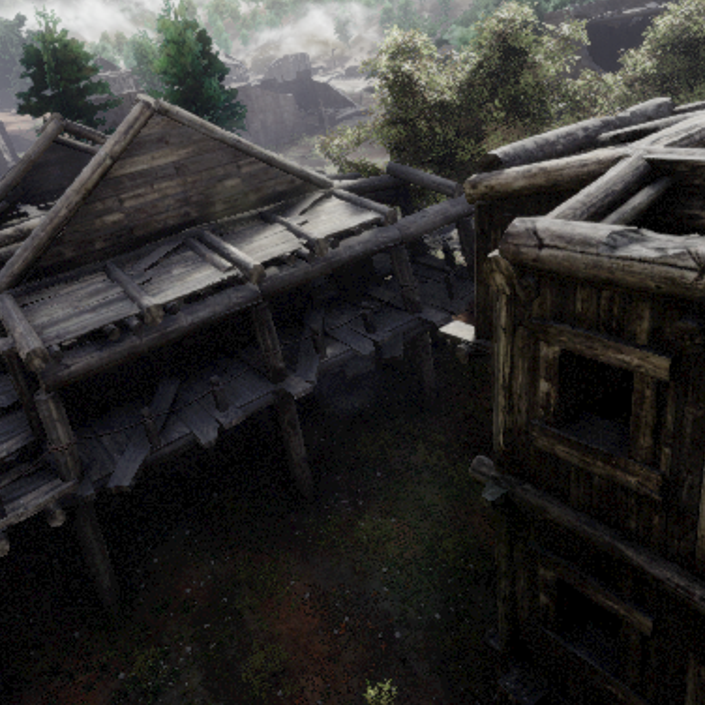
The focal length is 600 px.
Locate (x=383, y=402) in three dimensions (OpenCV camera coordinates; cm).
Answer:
(76, 127, 1677)

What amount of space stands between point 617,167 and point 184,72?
90.0 feet

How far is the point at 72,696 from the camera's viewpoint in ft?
36.6

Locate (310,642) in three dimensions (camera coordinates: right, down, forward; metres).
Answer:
(-0.87, 5.35, 11.96)

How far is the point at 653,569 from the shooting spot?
6.04 metres

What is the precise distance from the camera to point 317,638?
12.0 meters

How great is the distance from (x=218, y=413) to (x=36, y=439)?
3837mm

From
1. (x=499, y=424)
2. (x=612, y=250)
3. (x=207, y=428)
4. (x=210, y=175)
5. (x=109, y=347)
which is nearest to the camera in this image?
(x=612, y=250)

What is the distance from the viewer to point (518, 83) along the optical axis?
17194mm

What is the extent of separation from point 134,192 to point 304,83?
6111 cm

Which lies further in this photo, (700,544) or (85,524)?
(85,524)

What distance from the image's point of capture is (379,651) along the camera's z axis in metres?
11.8

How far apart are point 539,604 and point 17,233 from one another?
52.1 ft

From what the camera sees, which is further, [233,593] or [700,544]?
[233,593]

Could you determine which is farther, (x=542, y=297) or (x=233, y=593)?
(x=233, y=593)

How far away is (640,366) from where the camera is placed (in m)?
5.37

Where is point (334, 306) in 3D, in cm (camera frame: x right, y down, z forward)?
(-54, -131, 1652)

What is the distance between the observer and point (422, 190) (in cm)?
1943

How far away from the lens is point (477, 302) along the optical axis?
9.87 meters

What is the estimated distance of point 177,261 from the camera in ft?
41.3

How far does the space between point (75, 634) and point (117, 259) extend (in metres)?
7.57

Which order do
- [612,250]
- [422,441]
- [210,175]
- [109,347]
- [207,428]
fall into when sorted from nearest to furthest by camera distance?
[612,250] → [109,347] → [207,428] → [210,175] → [422,441]

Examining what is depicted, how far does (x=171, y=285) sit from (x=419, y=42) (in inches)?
449
